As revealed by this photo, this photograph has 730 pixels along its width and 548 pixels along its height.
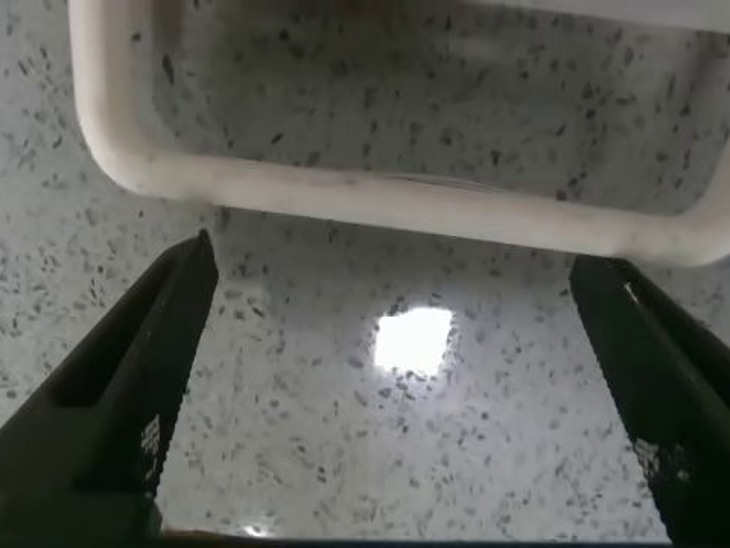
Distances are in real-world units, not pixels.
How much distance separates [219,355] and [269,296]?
26 mm

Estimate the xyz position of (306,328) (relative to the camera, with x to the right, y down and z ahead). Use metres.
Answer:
(-0.018, 0.017, 0.152)

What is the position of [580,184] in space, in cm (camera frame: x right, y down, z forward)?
(5.9, -2.5, 13.8)

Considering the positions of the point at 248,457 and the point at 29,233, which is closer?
the point at 29,233

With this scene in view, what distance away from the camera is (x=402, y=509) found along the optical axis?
0.17m

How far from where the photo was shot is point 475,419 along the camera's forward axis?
16.1 centimetres

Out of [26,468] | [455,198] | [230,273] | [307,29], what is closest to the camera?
[26,468]

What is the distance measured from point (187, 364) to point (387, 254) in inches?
2.51

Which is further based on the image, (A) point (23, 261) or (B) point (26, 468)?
(A) point (23, 261)

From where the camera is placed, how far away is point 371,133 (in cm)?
13.5

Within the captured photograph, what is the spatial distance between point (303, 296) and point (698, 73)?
12.2cm

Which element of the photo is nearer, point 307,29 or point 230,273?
point 307,29

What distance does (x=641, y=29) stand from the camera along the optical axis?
0.413 feet

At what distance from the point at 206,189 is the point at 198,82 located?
0.139 feet

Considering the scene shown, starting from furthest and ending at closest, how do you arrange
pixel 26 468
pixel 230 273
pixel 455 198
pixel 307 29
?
pixel 230 273
pixel 307 29
pixel 455 198
pixel 26 468

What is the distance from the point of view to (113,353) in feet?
0.29

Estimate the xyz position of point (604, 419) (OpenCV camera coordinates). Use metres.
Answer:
(0.077, 0.047, 0.159)

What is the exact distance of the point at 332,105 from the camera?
0.435 ft

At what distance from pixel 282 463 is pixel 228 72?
0.407 feet

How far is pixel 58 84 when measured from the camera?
13.2 centimetres

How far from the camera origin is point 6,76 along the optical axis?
132 mm

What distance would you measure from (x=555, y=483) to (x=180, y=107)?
0.548ft

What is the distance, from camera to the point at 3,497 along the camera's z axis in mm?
63
